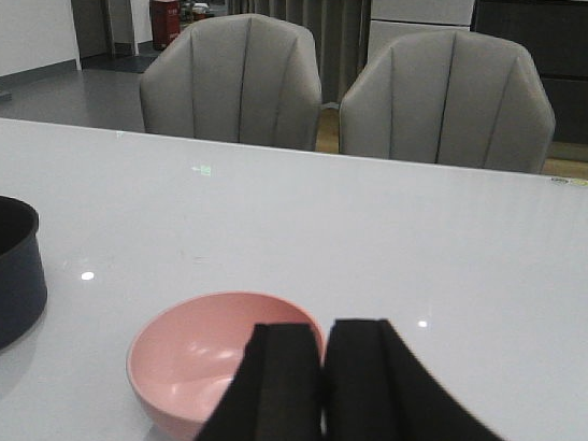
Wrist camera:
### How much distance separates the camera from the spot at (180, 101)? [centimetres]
137.3

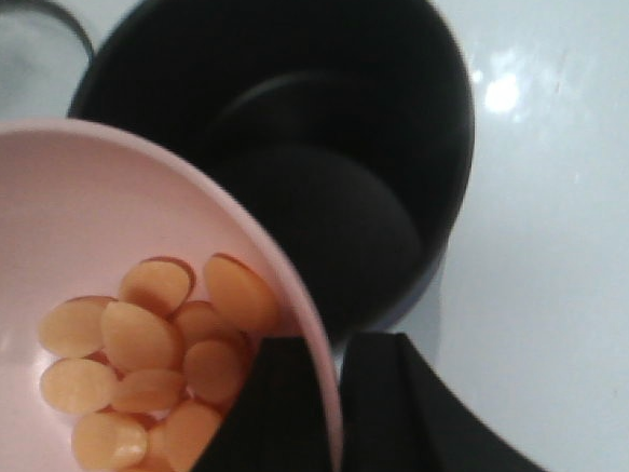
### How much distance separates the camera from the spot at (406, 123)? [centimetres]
27.2

